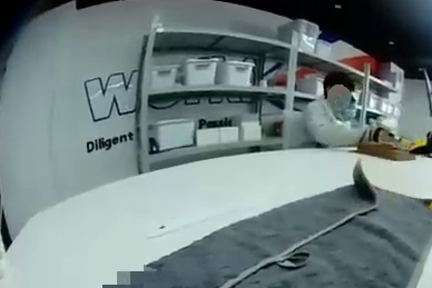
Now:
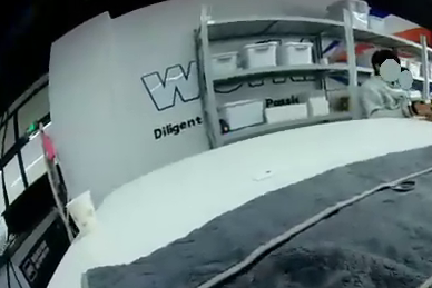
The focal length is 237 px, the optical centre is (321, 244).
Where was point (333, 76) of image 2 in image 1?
[270, 99]
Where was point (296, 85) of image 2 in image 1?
[232, 106]
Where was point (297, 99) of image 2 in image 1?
[230, 122]
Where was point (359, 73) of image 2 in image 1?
[296, 99]
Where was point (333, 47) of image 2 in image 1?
[275, 69]
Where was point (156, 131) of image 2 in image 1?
[89, 144]
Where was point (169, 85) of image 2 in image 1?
[109, 93]
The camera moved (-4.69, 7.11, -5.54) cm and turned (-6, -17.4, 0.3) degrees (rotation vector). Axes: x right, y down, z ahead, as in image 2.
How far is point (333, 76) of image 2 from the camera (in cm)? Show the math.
In image 1: (270, 99)
Lens distortion: too large to triangulate
Depth by eye ~ 252.0 cm
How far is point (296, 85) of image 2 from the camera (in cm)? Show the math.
In image 1: (232, 106)
Lens distortion: too large to triangulate
Depth by eye ~ 239.8 cm
